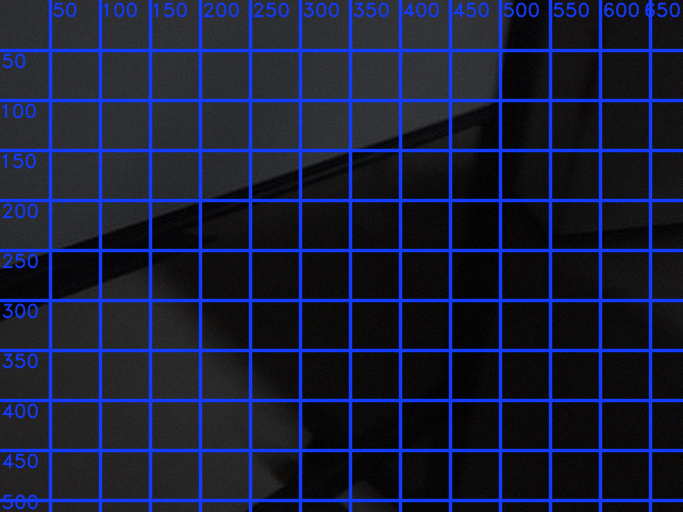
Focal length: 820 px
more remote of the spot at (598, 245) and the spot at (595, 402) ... The spot at (598, 245).
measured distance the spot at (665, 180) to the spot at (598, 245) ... 0.2 m.
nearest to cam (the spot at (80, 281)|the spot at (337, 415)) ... The spot at (80, 281).
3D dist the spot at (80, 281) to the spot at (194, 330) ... 1.1 m.
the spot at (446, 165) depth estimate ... 2.1 m.
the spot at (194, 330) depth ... 1.5 m.
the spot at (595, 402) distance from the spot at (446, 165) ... 0.9 m.
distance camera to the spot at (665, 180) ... 1.8 m.
